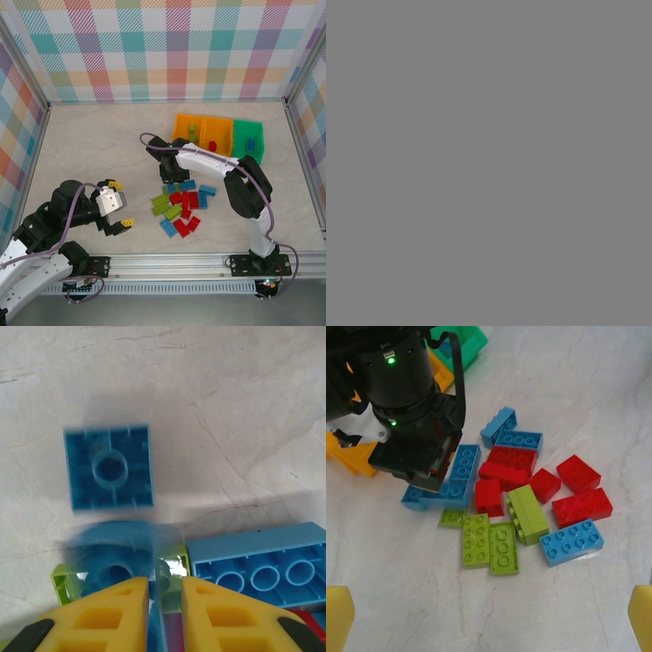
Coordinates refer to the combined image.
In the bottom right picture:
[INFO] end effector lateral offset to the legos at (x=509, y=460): right by 29 millimeters
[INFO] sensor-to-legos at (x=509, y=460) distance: 382 millimeters
